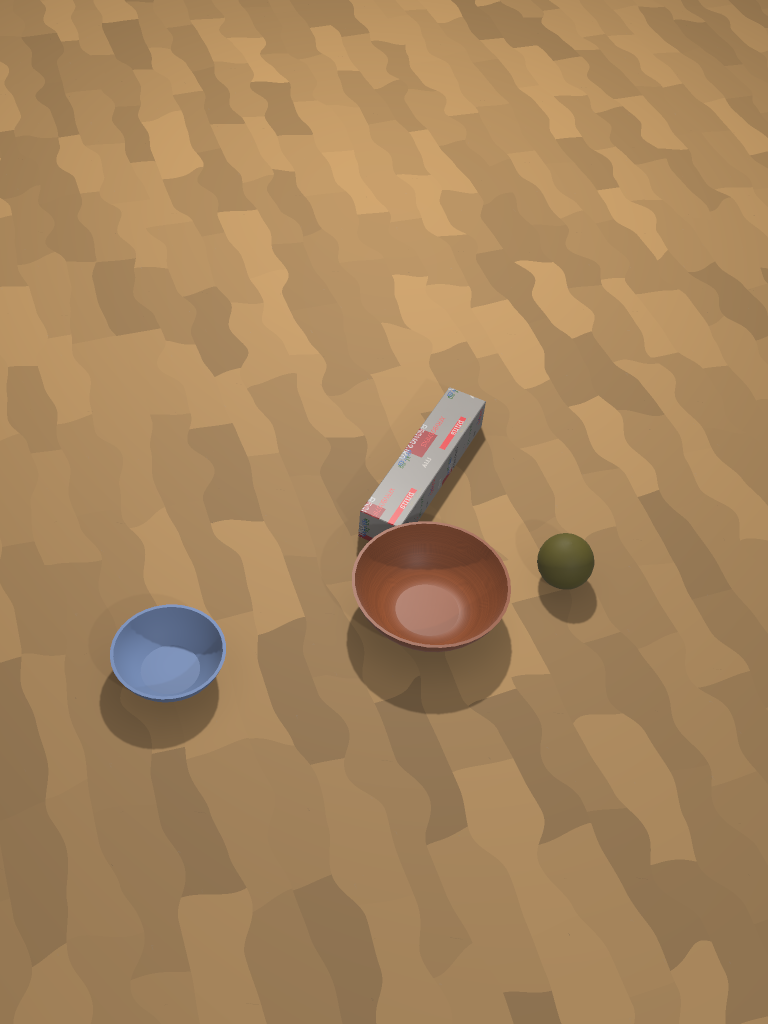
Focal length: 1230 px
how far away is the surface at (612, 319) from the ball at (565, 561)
roughly 0.5 m
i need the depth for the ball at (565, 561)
I'd estimate 1.2 m.
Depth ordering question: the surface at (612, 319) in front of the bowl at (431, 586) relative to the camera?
No.
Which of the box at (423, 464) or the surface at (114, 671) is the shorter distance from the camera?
The surface at (114, 671) is the nearer one.
